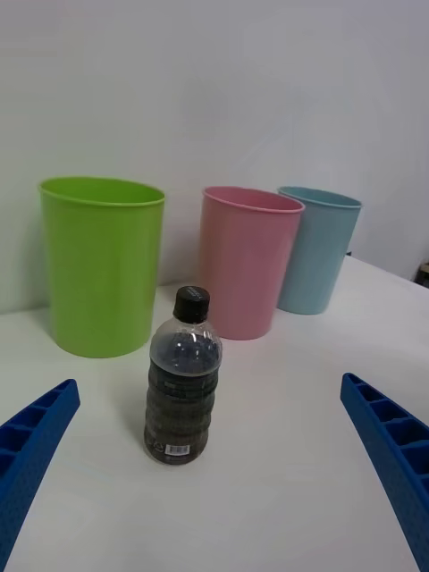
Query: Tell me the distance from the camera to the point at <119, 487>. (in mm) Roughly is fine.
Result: Looks like 324 millimeters.
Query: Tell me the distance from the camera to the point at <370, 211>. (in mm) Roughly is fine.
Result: Looks like 1077 millimeters.
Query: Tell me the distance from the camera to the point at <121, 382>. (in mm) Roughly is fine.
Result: Looks like 456 millimeters.
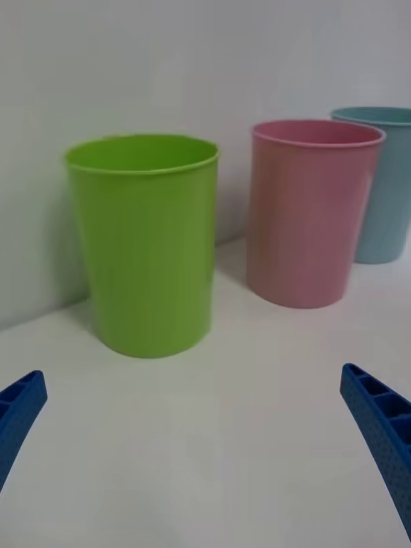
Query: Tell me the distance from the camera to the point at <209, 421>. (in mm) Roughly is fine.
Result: Looks like 381 millimeters.
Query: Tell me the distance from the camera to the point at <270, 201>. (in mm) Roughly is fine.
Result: Looks like 485 millimeters.
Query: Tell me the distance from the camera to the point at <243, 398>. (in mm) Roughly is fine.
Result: Looks like 405 millimeters.
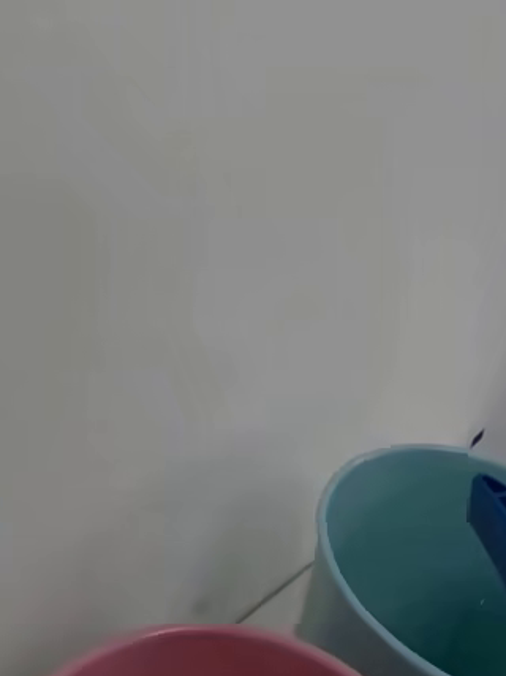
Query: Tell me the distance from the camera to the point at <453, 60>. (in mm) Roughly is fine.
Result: Looks like 383 millimeters.
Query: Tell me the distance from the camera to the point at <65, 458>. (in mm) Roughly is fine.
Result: Looks like 283 millimeters.
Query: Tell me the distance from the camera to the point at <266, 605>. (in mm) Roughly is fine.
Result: Looks like 515 millimeters.
